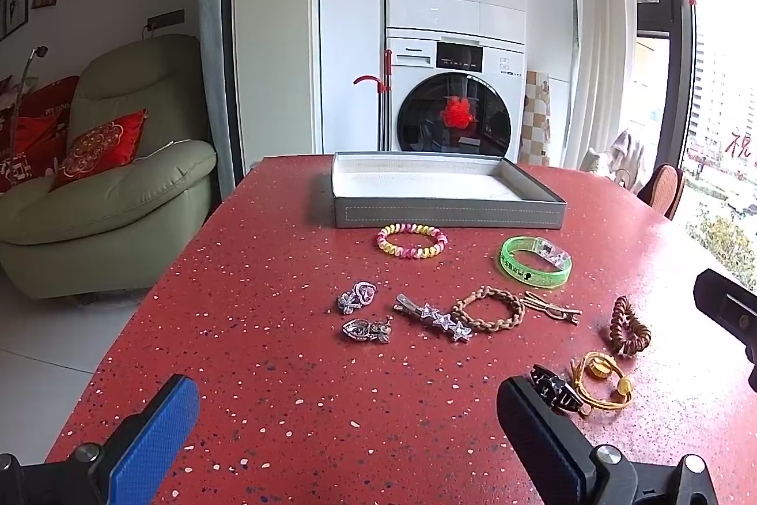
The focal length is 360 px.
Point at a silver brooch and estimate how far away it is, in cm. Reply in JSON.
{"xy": [363, 293], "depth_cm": 27.7}
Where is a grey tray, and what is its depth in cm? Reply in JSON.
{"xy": [392, 183], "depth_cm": 51.8}
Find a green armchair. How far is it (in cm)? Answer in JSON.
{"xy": [110, 230], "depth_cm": 94.3}
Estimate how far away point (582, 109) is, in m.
1.112
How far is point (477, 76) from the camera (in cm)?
122.0
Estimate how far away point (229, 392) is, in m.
0.209
